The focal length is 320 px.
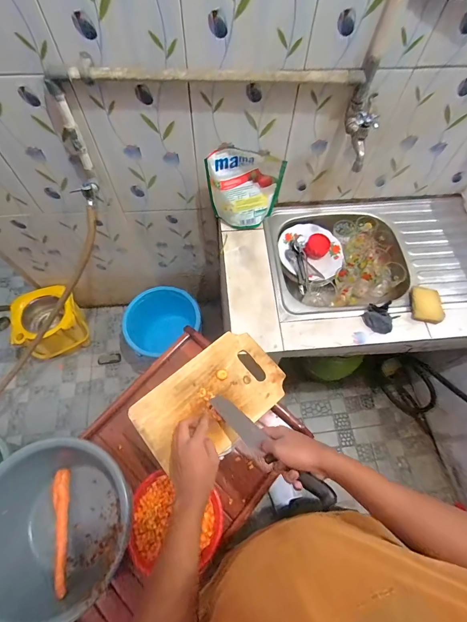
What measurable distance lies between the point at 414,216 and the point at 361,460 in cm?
98.9

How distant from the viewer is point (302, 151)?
86.2cm

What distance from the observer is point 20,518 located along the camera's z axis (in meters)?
0.68

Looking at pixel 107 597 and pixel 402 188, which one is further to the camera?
pixel 402 188

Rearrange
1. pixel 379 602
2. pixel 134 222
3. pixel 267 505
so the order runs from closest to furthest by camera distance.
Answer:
pixel 379 602, pixel 134 222, pixel 267 505

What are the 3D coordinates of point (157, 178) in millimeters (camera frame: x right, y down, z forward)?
(-215, -376, 902)

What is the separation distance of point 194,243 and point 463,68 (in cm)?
85.5

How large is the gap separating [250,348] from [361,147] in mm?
517

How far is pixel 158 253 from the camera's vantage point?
4.059 feet

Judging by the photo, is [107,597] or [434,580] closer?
[434,580]

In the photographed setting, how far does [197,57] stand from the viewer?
63.2 centimetres

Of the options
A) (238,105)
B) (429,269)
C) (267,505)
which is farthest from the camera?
(267,505)

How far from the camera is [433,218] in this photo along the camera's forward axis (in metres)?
1.03

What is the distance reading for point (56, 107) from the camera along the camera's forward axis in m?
0.71

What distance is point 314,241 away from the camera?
3.228 ft

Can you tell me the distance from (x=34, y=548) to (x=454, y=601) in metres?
0.81

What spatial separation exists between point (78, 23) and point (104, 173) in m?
0.33

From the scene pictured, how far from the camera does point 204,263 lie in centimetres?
128.9

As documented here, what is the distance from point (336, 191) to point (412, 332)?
0.49m

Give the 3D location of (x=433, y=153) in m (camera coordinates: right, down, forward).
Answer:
(0.567, -0.445, 0.900)

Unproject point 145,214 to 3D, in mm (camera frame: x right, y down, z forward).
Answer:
(-285, -313, 1032)

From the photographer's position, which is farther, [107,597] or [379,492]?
[107,597]

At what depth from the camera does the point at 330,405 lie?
4.735 feet
